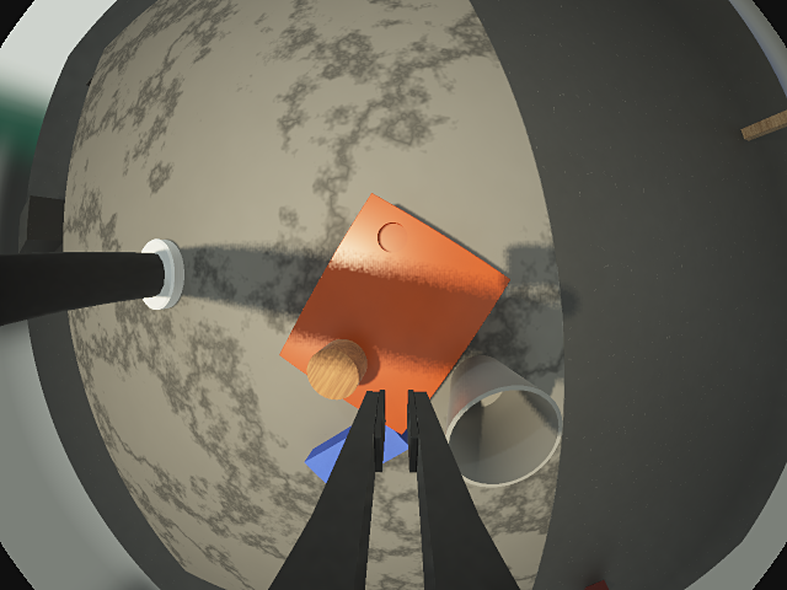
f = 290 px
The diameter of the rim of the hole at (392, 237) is 0.023 m.
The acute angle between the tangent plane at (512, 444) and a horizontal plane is 83 degrees.
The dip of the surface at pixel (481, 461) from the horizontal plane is 83 degrees.
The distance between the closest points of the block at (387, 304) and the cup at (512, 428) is 0.011 m.
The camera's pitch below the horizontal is 82 degrees.
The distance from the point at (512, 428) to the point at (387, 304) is 0.146 m.
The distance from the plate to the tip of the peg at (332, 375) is 0.031 m.
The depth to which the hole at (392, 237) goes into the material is 0.005 m.
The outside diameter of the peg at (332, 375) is 0.038 m.
